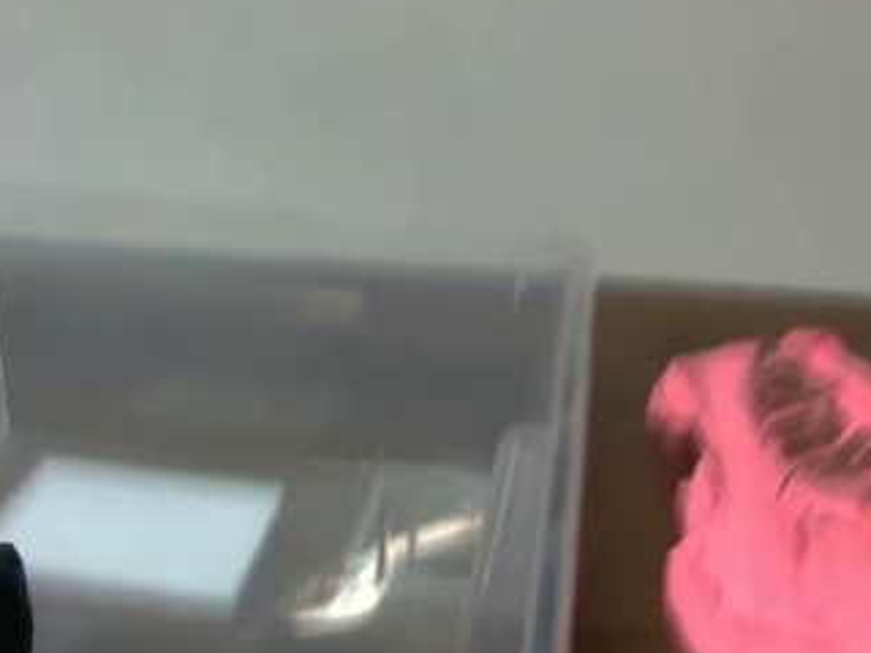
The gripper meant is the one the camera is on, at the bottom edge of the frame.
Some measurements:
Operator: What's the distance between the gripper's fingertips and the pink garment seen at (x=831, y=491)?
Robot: Around 13.1 in
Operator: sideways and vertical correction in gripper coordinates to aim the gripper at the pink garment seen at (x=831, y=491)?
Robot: 6.2 in to the right, 6.4 in down
